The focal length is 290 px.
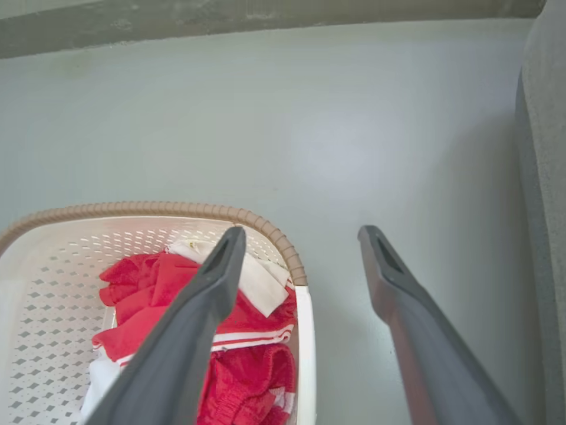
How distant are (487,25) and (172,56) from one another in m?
0.451

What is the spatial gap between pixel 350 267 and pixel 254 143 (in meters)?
0.201

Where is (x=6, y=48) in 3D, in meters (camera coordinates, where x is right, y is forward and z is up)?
(-0.492, 0.497, 0.291)

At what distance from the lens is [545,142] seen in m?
0.173

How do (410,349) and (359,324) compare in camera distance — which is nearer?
(410,349)

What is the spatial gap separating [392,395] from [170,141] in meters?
0.401

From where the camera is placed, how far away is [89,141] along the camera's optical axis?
43.3 cm

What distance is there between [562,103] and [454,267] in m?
0.180

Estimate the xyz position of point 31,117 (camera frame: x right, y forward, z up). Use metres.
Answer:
(-0.413, 0.470, 0.156)

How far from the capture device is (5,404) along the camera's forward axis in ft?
0.797

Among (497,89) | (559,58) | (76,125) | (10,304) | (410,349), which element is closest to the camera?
(410,349)

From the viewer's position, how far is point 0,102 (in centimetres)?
49.5

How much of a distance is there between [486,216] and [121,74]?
55.5 centimetres

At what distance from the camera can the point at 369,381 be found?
0.893 ft

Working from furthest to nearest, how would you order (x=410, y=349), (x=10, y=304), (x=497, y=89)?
(x=497, y=89) > (x=10, y=304) > (x=410, y=349)

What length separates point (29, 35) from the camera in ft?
1.530

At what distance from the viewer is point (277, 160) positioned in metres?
0.369

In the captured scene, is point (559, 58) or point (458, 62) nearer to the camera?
point (559, 58)

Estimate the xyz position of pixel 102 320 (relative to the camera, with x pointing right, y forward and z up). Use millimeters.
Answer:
(-206, 332, -123)

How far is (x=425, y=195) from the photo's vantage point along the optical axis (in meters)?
0.321

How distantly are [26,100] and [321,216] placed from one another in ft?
1.776

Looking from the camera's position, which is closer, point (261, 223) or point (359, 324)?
point (261, 223)

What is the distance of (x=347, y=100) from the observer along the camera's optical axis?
37.9 centimetres
